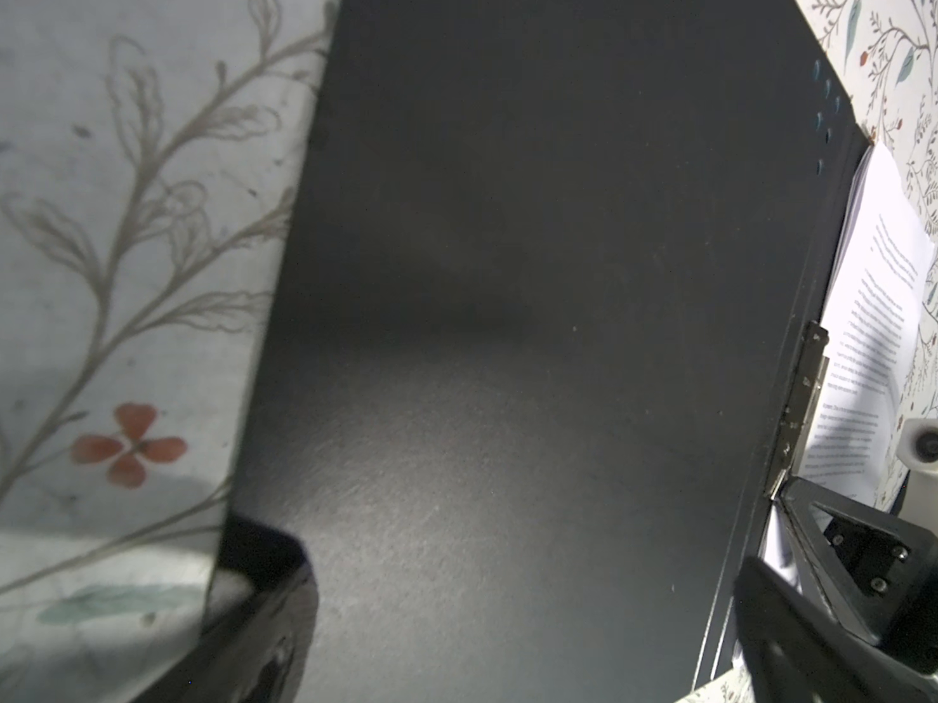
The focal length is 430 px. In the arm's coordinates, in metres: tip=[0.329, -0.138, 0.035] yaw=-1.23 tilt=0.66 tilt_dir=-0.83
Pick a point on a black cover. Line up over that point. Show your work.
Black cover: at (507, 255)
Spot straight below the gripper: (455, 515)
Offset right in the image ≈ 0.018 m
Offset up in the image ≈ 0.066 m
Image right, in the arm's axes = (cos(yaw), sin(yaw)) = (cos(-1.23), sin(-1.23)) = (0.334, -0.942)
Image up, in the arm's axes = (-sin(yaw), cos(yaw)) = (0.942, 0.334)
Move = offset right * image right + offset up * image up = 0.018 * (0.334, -0.942) + 0.066 * (0.942, 0.334) = (0.068, 0.005) m
Target = tip + move = (0.329, -0.138) + (0.068, 0.005) = (0.397, -0.133) m
Distance to move = sqrt(0.068^2 + 0.005^2) = 0.068 m
Lined up before the move (within 0.02 m)? 0.068 >= 0.02, so no
